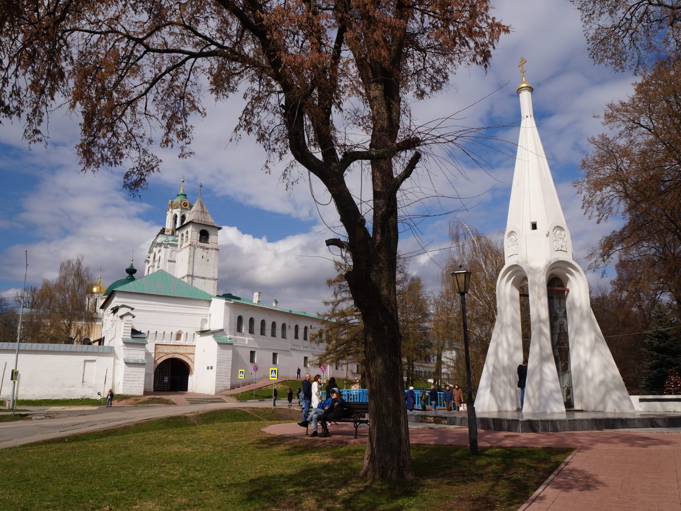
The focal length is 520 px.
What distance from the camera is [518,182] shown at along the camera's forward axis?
17.5 m

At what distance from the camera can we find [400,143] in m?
6.33

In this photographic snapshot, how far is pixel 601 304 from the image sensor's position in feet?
137

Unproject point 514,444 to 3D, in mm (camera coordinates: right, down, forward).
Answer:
(3449, 3735, 10206)

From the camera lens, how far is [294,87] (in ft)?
21.7

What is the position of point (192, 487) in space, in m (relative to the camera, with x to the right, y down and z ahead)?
(-2.02, 3.18, 7.07)

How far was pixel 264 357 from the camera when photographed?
54184 millimetres

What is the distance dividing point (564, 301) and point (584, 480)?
11091mm

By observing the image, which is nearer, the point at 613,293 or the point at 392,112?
the point at 392,112

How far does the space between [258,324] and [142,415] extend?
100 ft

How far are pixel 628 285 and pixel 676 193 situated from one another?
7.49 m

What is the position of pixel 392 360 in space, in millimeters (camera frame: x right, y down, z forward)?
(710, 1441, 7067)

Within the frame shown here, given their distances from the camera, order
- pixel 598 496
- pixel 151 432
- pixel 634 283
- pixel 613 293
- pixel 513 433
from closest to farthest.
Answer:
pixel 598 496
pixel 513 433
pixel 151 432
pixel 634 283
pixel 613 293

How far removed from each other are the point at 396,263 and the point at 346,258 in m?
1.33

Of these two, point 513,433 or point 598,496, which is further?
point 513,433

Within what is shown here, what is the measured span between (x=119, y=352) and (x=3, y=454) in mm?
29266

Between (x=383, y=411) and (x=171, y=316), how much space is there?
45.6 meters

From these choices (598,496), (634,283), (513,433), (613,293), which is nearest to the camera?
(598,496)

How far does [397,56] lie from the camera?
7.70 meters

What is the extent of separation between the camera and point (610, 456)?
8589mm

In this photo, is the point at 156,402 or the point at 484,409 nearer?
the point at 484,409

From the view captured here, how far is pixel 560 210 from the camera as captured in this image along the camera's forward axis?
1666 centimetres

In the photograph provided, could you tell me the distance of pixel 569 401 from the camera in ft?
54.5
